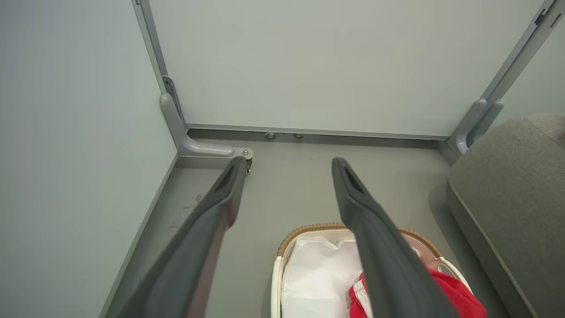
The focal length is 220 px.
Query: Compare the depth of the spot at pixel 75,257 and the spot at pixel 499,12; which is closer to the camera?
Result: The spot at pixel 75,257.
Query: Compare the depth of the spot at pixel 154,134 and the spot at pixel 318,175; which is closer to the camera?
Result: The spot at pixel 154,134.
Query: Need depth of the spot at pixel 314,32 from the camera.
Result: 520 mm.
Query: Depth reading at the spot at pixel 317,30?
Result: 516 mm.
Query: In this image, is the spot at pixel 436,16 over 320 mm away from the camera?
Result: Yep.
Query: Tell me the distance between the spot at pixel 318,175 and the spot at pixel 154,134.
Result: 466 mm.
